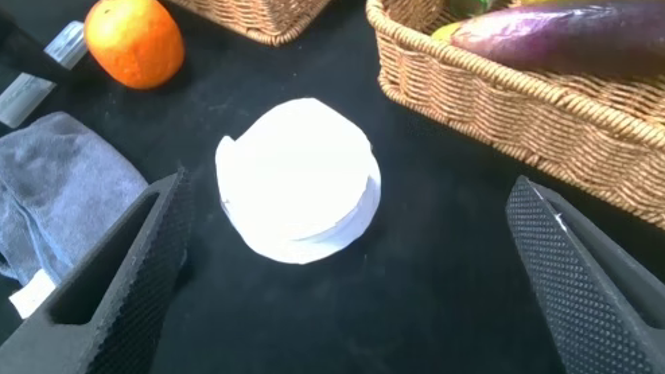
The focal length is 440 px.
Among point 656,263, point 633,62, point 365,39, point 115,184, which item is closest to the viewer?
point 656,263

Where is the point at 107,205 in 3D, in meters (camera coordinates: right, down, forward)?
(-0.165, 0.013, 0.314)

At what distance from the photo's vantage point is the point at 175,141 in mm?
352

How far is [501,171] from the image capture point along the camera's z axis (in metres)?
0.279

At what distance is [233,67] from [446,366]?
28.6 cm

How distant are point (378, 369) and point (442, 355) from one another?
0.035 metres

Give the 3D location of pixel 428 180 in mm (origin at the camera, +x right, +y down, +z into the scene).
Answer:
(62, -4, 287)

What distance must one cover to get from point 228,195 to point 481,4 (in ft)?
0.733

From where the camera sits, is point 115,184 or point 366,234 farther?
point 115,184

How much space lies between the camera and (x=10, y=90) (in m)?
0.417

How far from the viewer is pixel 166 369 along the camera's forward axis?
26.3 centimetres

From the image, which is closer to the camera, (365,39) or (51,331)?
(51,331)

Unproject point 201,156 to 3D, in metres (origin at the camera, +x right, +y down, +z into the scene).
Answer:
(-0.103, -0.023, 0.339)

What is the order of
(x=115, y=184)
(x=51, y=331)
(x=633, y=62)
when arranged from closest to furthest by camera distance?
(x=51, y=331) → (x=633, y=62) → (x=115, y=184)

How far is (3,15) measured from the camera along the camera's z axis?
333mm

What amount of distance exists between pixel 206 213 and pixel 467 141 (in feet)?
0.616

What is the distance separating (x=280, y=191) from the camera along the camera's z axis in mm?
269

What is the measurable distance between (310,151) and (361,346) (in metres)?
0.121

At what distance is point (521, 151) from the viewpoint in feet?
0.901

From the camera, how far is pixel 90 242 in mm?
297

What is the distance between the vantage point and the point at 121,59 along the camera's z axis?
1.123 ft

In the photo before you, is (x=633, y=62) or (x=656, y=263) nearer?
(x=656, y=263)

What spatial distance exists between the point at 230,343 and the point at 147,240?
0.615 ft
